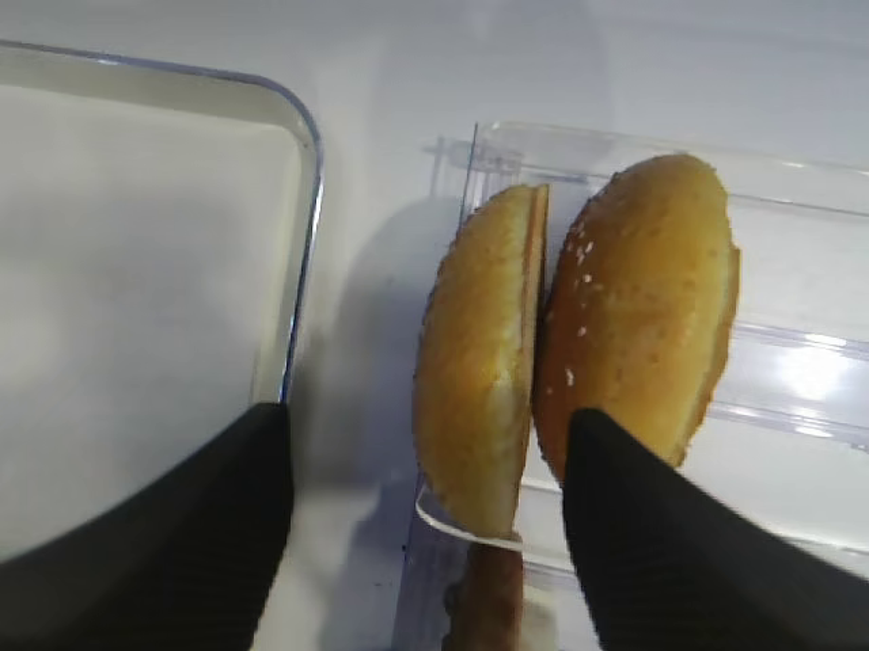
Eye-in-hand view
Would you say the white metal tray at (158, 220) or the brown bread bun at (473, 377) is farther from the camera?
white metal tray

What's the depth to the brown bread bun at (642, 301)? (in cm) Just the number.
13.9

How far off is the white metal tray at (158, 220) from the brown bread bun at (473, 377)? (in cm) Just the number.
17.1

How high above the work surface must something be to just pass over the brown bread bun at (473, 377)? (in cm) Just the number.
10.3

